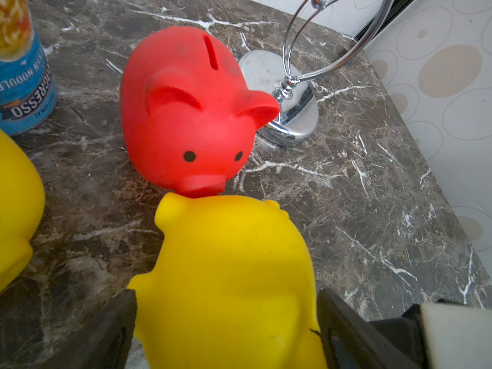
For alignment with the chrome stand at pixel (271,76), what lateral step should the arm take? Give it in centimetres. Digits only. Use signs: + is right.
+6.7
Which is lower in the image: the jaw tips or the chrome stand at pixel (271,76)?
the jaw tips
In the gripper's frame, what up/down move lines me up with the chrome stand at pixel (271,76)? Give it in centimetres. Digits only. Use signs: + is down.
-8.4
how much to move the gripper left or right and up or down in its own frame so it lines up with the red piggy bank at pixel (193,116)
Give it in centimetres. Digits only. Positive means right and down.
(-1.8, -6.7)
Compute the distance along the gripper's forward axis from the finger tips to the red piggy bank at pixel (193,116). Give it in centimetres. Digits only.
6.0
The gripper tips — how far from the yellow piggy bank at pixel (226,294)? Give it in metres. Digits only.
0.009
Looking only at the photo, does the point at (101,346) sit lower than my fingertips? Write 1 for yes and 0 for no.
1
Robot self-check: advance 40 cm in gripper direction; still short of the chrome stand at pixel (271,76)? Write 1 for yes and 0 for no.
0
